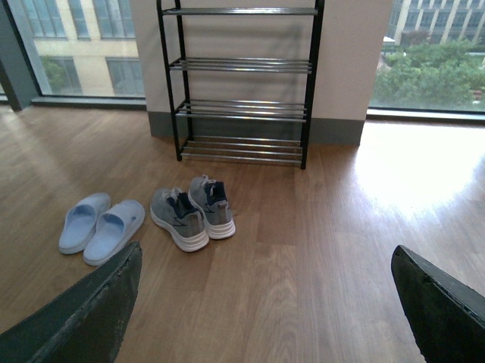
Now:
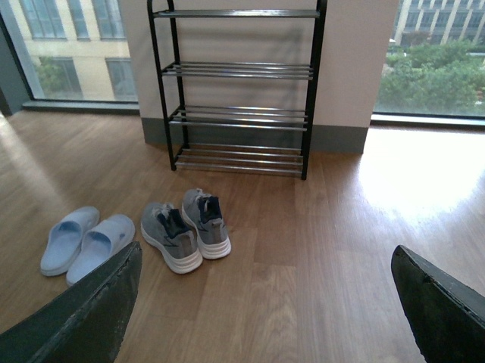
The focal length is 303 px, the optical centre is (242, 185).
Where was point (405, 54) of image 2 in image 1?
[404, 54]
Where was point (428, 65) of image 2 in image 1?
[427, 64]
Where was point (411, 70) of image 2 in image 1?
[410, 69]
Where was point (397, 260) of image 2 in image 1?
on the gripper
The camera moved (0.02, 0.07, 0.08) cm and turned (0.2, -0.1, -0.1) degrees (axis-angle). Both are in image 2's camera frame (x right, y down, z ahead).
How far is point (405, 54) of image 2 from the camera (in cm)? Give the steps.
In image 1: (404, 54)
Lens distortion: small
Without the rotation = (404, 54) rotated by (-0.2, 0.1, 0.1) degrees = (405, 55)
Parallax in y = 55 - 54 = 1 px, too small to triangulate
Depth ≈ 132.0 cm
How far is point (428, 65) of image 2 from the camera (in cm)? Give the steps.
In image 1: (427, 64)
Lens distortion: small
Without the rotation = (427, 64) rotated by (-0.2, 0.1, 0.1) degrees = (428, 65)
Parallax in x = 428 - 428 = 0 px, too small to triangulate
Depth ≈ 133.2 cm
